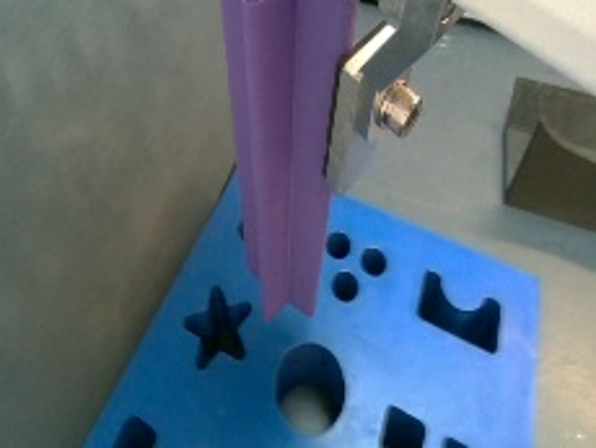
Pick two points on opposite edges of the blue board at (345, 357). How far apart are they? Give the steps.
True span ≈ 24.9 cm
Opposite edges: (136, 357), (535, 357)
Span in the image = 535 − 136 = 399 px
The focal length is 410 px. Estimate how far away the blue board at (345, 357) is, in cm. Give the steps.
Distance from the camera = focal length × true span ÷ span in the image = 410 × 24.9 ÷ 399 = 25.6 cm
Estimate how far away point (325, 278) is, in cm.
28.1
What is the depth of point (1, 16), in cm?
27.2
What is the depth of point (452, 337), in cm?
25.7
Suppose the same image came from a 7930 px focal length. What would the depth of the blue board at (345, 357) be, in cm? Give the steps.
Distance from the camera = focal length × true span ÷ span in the image = 7930 × 24.9 ÷ 399 = 494.9 cm
